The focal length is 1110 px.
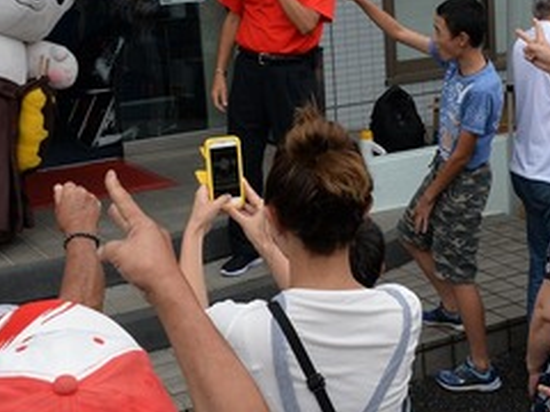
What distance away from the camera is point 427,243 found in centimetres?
530

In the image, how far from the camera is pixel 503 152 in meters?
7.25

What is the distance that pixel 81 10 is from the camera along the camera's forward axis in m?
8.40

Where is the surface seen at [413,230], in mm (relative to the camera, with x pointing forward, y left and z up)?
(5257, -659, -114)

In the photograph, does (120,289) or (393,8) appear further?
(393,8)

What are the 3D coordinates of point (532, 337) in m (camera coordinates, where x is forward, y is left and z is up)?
(3.24, -0.76, -0.39)

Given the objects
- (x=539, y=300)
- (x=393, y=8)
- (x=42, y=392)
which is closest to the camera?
(x=42, y=392)

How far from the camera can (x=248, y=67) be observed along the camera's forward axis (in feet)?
19.3

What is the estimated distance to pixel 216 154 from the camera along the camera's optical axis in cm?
272

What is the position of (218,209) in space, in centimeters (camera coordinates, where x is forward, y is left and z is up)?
(250, 12, -1)

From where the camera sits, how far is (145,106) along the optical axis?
874 cm

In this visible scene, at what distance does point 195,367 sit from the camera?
164 cm

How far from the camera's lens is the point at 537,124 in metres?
4.85

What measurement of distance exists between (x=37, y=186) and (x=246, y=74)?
2.45m

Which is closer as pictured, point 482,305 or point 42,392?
point 42,392

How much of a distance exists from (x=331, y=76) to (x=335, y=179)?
5.65 meters

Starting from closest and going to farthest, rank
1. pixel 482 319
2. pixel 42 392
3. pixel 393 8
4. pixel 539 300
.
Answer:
pixel 42 392, pixel 539 300, pixel 482 319, pixel 393 8

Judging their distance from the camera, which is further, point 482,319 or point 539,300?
point 482,319

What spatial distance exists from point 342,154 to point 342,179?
0.09 m

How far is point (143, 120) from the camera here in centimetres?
873

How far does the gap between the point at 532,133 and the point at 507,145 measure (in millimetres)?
2225

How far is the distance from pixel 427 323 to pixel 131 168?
3.23 meters

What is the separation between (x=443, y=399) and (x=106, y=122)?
4215mm
